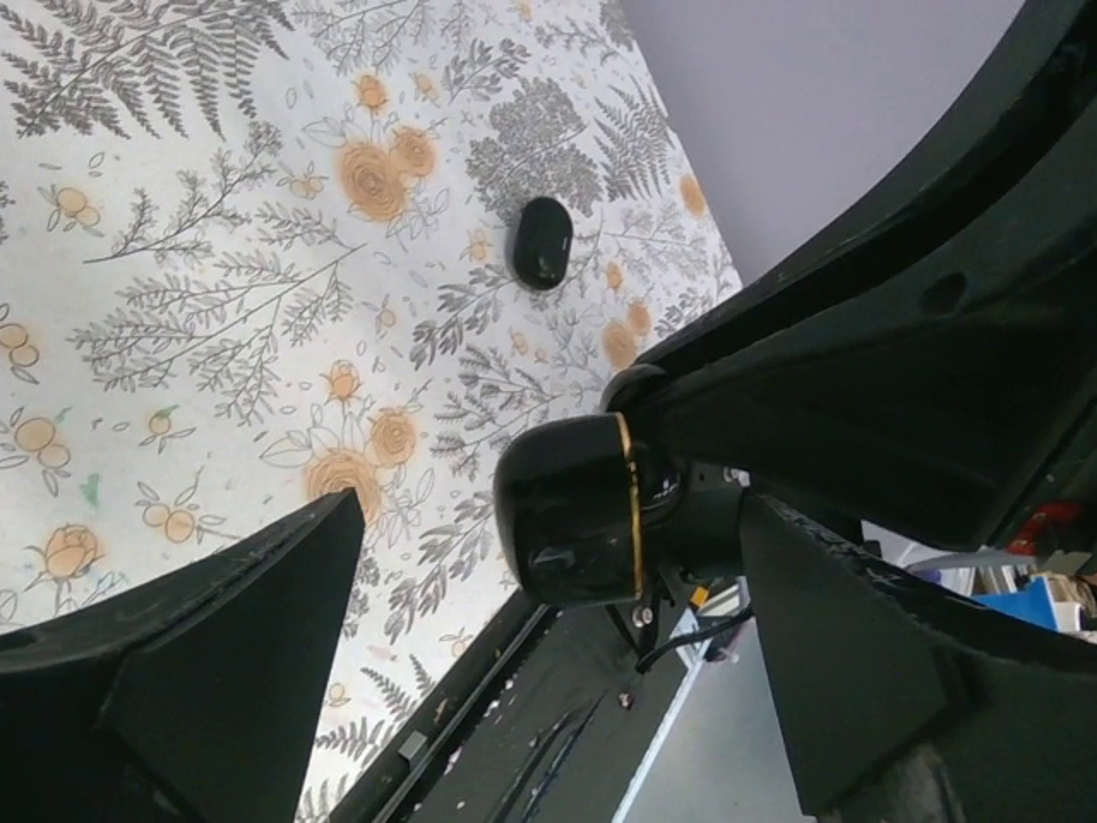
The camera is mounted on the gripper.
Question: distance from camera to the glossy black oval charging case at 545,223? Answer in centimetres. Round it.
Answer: Approx. 48cm

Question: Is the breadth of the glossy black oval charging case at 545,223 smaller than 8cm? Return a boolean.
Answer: True

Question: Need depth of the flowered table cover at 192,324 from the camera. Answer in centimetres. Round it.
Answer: Approx. 31cm

